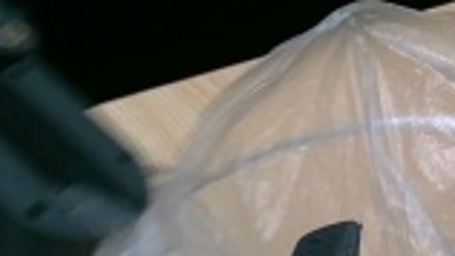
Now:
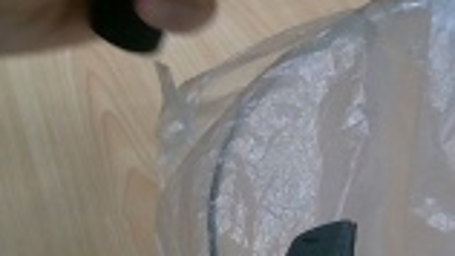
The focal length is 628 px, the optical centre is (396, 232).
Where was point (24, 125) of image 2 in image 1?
hidden
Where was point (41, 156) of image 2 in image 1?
out of view
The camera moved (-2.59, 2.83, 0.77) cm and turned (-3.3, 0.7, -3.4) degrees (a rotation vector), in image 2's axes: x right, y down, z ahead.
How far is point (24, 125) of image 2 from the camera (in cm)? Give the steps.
Match in image 1: hidden, so can't triangulate
Estimated depth ~ 37.3 cm
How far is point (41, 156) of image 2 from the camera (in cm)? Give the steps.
Match in image 1: out of view, so can't triangulate
Estimated depth ~ 35.5 cm
